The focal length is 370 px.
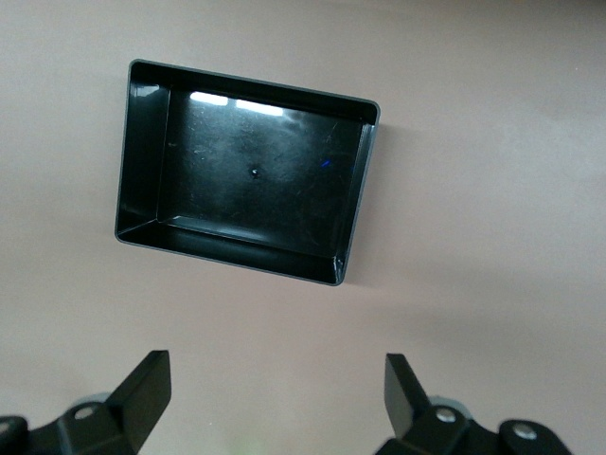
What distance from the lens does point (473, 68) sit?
0.527m

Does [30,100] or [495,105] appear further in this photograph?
[30,100]

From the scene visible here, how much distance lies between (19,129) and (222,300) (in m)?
0.437

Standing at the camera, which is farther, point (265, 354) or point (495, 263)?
point (265, 354)

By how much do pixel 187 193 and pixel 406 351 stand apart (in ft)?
1.459

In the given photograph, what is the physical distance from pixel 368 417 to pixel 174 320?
0.379 meters

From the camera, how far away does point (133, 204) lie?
532 millimetres

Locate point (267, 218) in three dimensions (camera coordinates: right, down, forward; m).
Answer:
(-0.061, -0.017, 0.589)

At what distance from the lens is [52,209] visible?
61.8cm

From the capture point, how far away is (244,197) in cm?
58.7

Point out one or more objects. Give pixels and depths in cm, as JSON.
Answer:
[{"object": "box", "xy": [248, 173], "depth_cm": 58.0}]

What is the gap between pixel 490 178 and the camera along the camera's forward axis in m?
0.552

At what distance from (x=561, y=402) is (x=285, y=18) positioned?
756 mm

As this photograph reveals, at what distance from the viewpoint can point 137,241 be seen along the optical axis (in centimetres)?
50.3

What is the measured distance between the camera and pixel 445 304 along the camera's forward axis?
0.592 meters

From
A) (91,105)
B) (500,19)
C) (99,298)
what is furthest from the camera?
(99,298)

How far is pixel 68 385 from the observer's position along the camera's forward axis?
678 mm

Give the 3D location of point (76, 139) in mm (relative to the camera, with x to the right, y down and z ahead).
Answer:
(-375, -146, 594)
